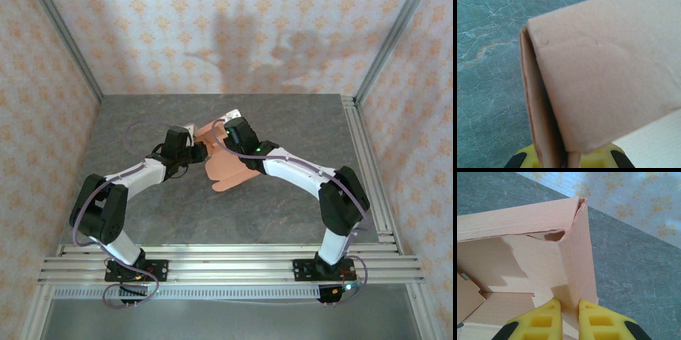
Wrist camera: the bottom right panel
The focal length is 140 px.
Along the hand's own axes, what displacement gets it to the paper box at column 574, row 260, in cm? A rough figure will do.
Answer:
Right 0 cm, up 4 cm, back 0 cm
